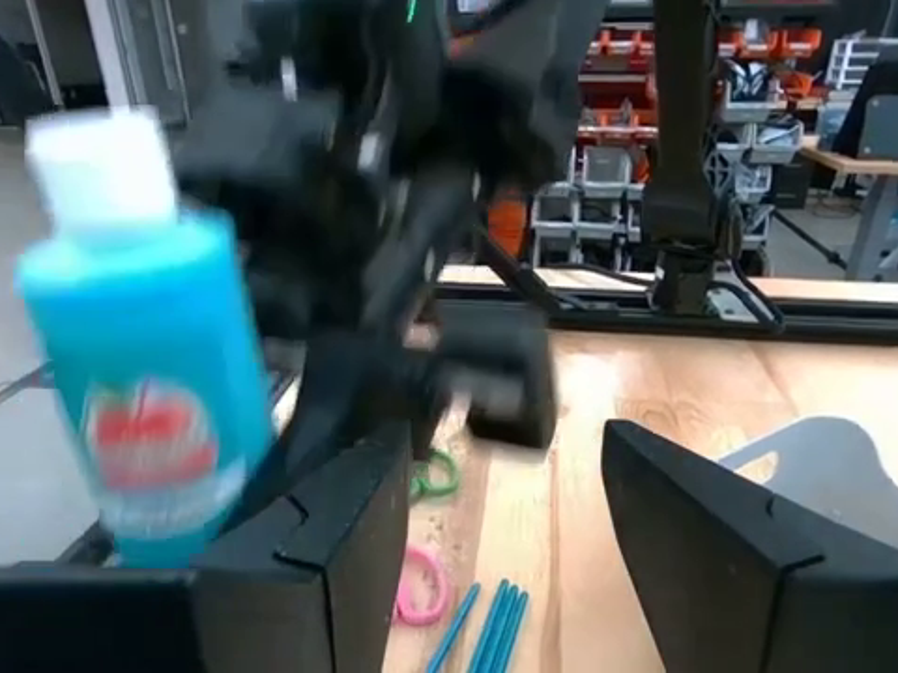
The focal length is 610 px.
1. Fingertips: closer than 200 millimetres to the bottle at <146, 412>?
Yes.
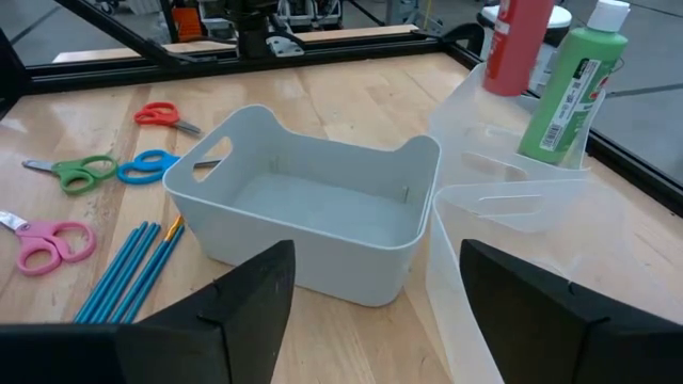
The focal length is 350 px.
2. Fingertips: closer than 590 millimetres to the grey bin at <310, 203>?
Yes.
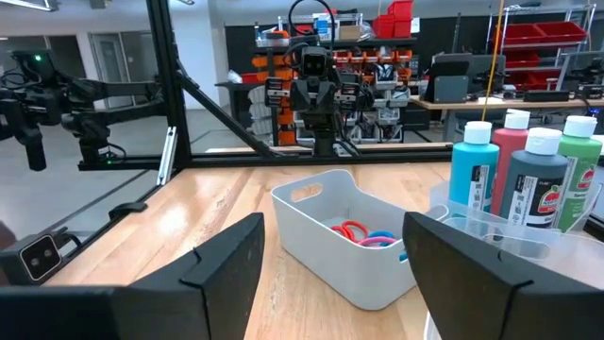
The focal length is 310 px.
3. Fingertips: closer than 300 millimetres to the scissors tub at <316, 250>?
Yes.
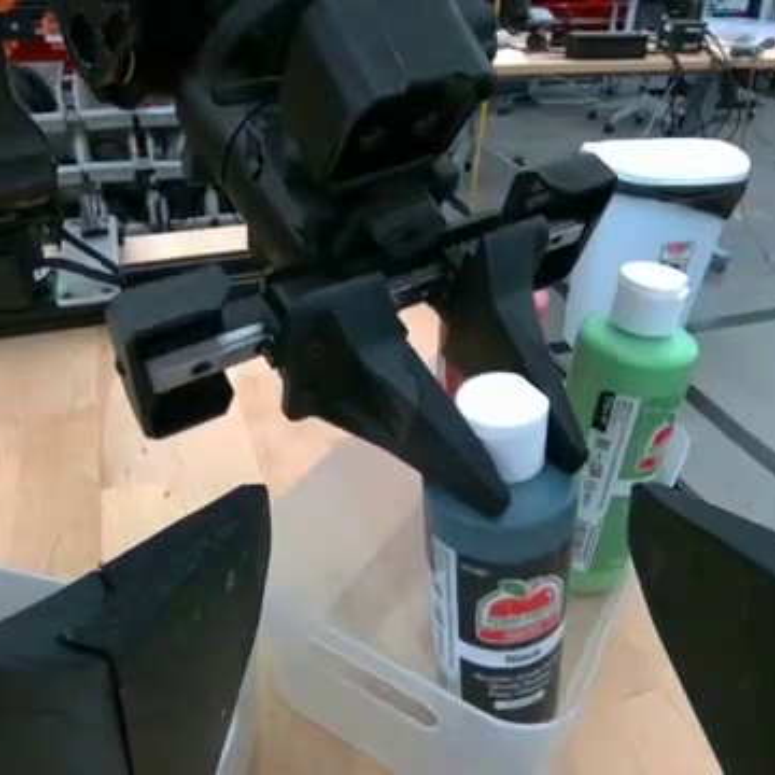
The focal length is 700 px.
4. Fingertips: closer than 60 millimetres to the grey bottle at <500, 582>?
No.
